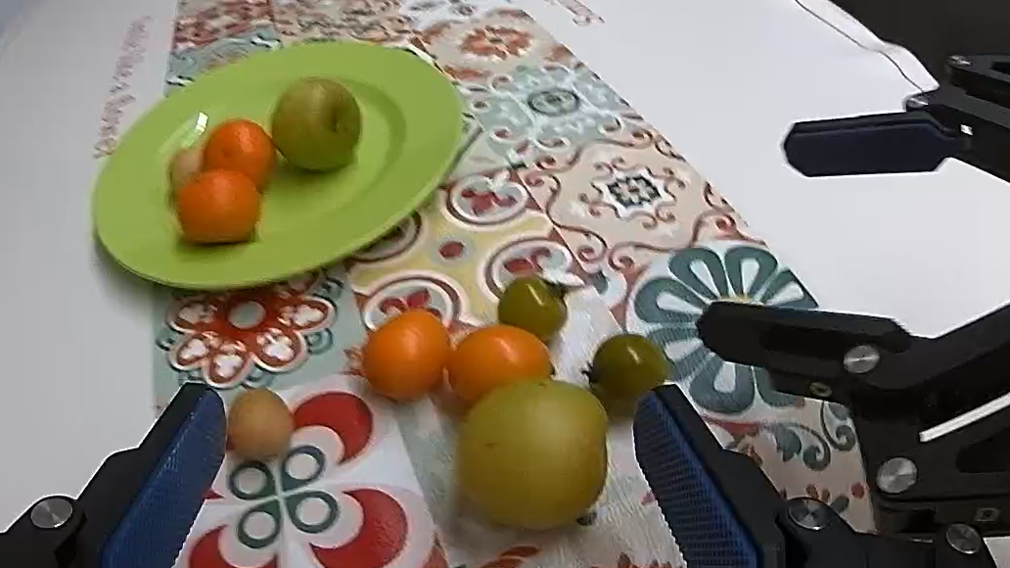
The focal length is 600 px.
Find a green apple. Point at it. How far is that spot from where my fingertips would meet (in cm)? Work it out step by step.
Where the fingertips would meet: pixel (428, 387), depth ≈ 13.1 cm
Green apple: pixel (317, 124), depth ≈ 30.1 cm
Ahead = object depth − fingertip depth = 30.1 − 13.1 = 17.0 cm
Right of the fingertips ≈ -5.7 cm
Down from the fingertips ≈ -8.9 cm
Straight-line distance = √(ahead² + right² + down²) = √(17.0² + (-5.7)² + (-8.9)²) = 20.0 cm
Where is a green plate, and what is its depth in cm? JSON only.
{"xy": [340, 232], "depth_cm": 27.4}
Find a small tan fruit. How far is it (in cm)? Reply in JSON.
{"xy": [258, 423], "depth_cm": 20.3}
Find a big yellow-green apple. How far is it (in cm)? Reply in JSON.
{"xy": [532, 454], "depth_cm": 16.3}
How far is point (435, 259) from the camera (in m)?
0.280
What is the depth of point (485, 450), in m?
0.167
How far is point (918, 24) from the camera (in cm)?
37.9
